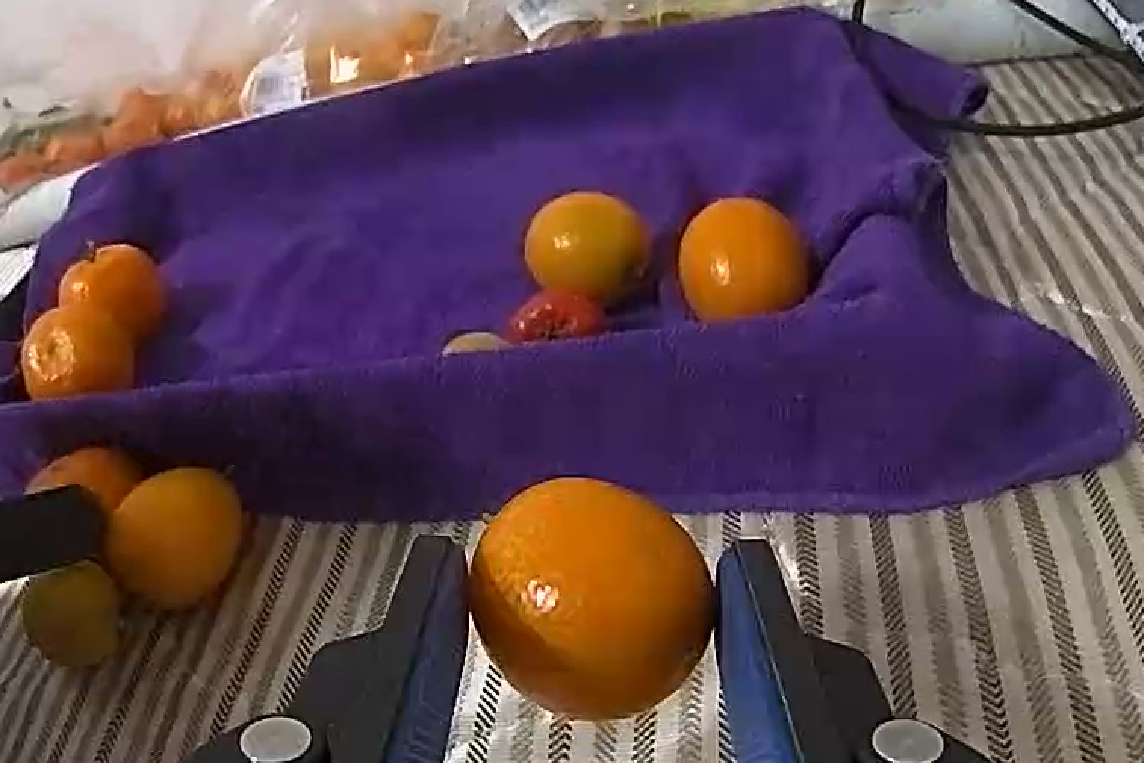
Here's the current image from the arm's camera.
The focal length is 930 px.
Q: From this photo, how wide is the small orange at (x=593, y=612)? In centimeters, please.
A: 3.1
Q: Next: the small orange at (x=593, y=612) or the purple towel at (x=326, y=244), which is closer to the camera?
A: small orange
